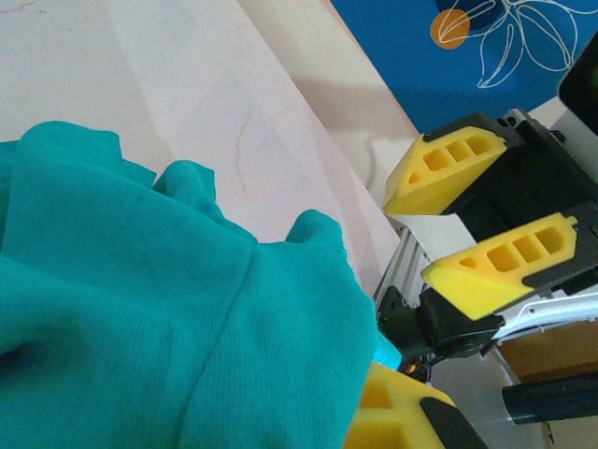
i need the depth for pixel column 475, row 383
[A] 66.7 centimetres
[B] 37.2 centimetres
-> A
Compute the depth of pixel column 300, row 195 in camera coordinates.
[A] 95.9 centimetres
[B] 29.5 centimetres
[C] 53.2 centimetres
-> C
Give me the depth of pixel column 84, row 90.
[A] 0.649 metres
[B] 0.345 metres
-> B
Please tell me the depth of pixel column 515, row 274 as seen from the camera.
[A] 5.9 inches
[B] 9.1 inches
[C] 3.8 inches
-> A
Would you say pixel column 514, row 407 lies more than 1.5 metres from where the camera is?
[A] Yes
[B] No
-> B
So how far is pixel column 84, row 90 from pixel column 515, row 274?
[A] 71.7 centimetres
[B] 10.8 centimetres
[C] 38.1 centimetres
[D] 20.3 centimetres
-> C
